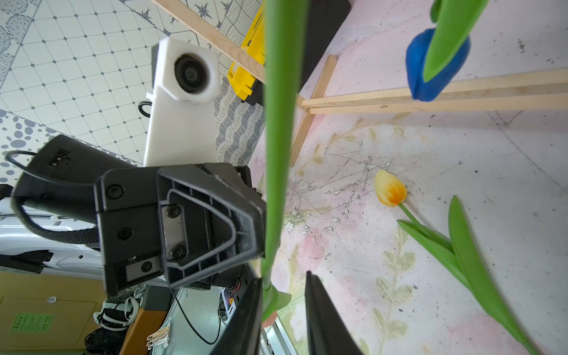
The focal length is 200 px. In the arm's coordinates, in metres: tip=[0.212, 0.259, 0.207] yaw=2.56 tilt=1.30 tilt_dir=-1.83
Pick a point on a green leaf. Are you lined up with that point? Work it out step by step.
Green leaf: at (440, 253)
Spot straight below the gripper: (432, 320)
Gap right in the image ≈ 0.034 m
Gap up in the image ≈ 0.049 m
Image right, in the arm's axes = (cos(yaw), sin(yaw)) = (cos(2.56), sin(2.56)) = (-0.836, 0.549)
Image up, in the arm's axes = (-sin(yaw), cos(yaw)) = (-0.549, -0.836)
Move = gap right · image right + gap up · image up = 0.034 · (-0.836, 0.549) + 0.049 · (-0.549, -0.836) = (-0.055, -0.022) m
Target = tip + move = (0.212, 0.259) + (-0.055, -0.022) = (0.157, 0.237) m
Distance to move = √((-0.055)² + (-0.022)²) = 0.059 m
Lined up (within 0.02 m)? 0.059 ≥ 0.02, so no
